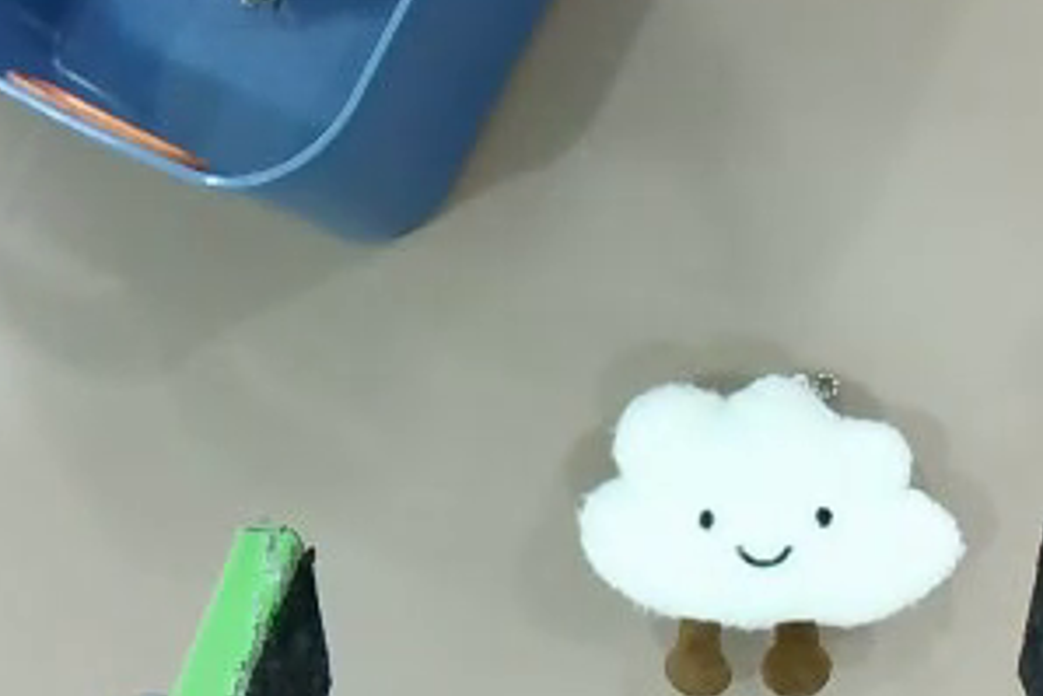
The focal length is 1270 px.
At full length, the cloud plush located at (761, 508) measures close to 3.8 inches.
The physical width of the cloud plush located at (761, 508) comes out to 2.7 inches.
Relative to the camera, the cloud plush located at (761, 508) sits at a depth of 13.1 inches.
